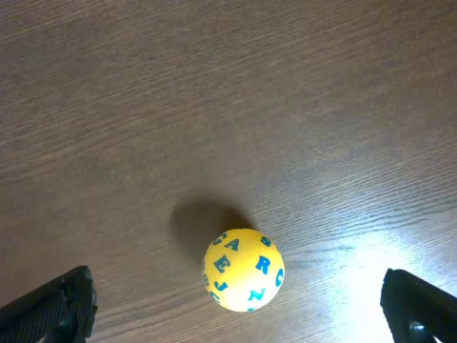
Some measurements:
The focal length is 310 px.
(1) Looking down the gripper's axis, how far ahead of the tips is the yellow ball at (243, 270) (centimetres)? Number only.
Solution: 10.4
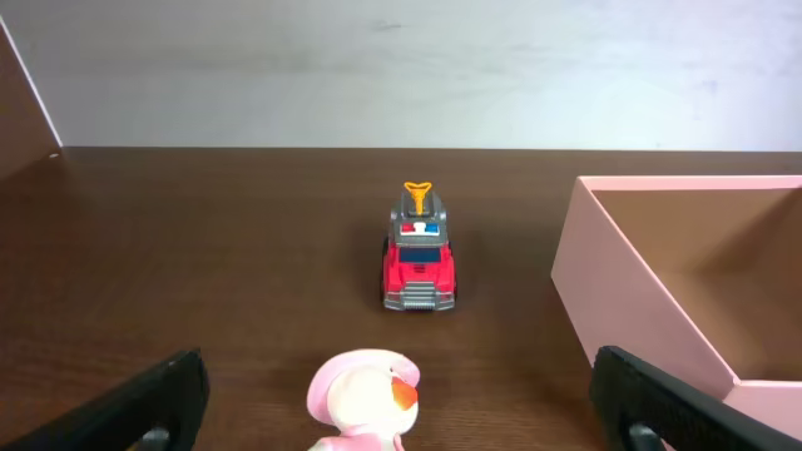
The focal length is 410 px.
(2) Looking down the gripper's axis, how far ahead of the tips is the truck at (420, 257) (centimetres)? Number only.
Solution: 20.7
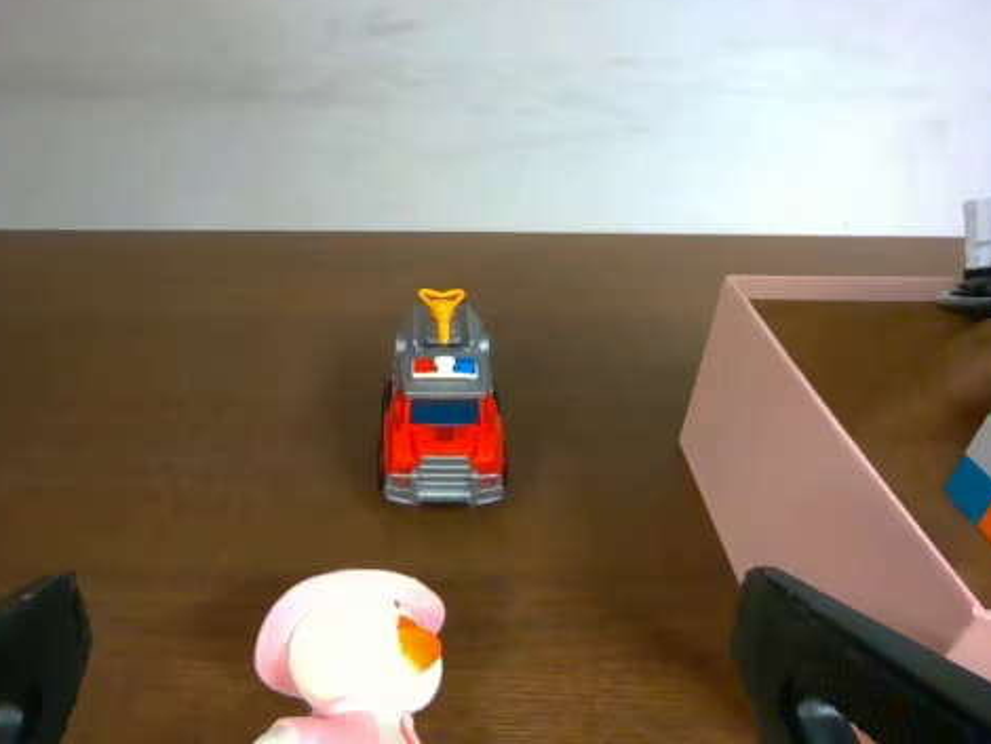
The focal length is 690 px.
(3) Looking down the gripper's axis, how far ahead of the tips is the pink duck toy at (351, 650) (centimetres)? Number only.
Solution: 9.3
